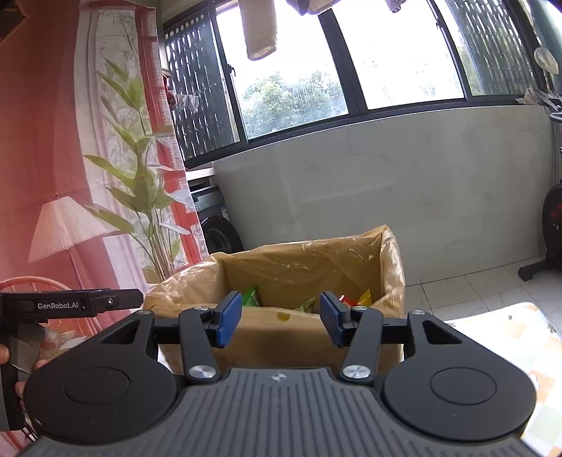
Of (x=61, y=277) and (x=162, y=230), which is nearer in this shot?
(x=61, y=277)

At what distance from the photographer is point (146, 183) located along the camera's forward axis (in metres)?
0.719

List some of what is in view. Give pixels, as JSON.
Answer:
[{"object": "patterned tablecloth", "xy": [520, 338]}]

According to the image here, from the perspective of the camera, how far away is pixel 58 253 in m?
0.447

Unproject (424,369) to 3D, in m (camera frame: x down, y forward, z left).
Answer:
(0.035, 0.053, -0.037)

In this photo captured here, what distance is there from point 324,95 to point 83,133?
1.314 meters

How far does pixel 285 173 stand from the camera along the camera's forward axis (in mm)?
1456

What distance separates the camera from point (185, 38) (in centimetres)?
154.1

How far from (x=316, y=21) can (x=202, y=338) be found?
1817 millimetres

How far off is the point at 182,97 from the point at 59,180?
4.115 feet

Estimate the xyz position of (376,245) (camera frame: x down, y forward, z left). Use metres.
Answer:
(0.017, 0.343, -0.133)

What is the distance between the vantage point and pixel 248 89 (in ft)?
4.945

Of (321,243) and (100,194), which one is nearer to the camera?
(321,243)

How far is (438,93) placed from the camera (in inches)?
46.88

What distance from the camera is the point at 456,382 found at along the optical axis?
45 millimetres

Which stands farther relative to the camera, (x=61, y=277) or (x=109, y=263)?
(x=109, y=263)

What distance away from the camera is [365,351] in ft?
0.218

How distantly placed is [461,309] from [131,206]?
148.4cm
